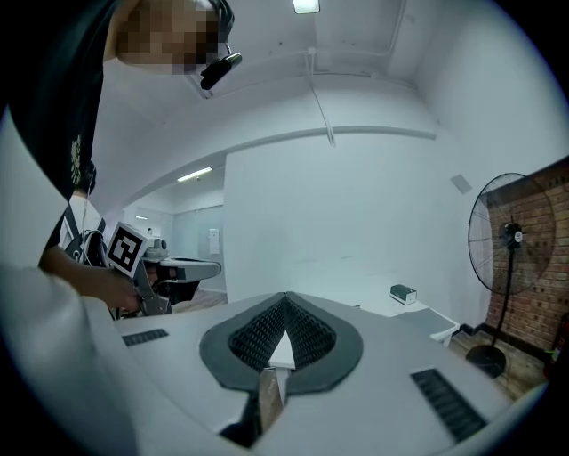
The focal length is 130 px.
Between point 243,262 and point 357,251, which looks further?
point 243,262

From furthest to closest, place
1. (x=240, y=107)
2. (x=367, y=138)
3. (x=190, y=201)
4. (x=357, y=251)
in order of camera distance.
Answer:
1. (x=190, y=201)
2. (x=240, y=107)
3. (x=367, y=138)
4. (x=357, y=251)

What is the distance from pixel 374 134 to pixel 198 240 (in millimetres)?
4454

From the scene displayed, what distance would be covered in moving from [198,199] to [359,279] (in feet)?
14.065

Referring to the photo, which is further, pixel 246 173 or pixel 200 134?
pixel 200 134

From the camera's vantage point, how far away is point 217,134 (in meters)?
1.297

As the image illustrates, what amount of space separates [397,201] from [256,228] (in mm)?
1197

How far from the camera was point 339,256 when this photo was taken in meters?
0.948

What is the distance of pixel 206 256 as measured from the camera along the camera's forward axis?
342.4cm

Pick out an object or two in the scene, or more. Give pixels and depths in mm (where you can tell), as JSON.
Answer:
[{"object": "small dark box", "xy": [404, 294], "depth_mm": 587}, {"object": "black standing fan", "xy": [510, 268]}]

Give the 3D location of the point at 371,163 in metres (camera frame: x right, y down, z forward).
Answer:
(0.736, -0.544, 0.982)

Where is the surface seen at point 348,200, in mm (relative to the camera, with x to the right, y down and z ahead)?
(494, -201, 984)

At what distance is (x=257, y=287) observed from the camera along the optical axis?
103.8 centimetres

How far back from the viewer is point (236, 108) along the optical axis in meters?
1.315

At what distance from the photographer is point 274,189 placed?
111.2 centimetres

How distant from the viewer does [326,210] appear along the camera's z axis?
3.308 ft

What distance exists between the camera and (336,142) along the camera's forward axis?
3.488ft

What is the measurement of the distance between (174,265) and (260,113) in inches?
66.10
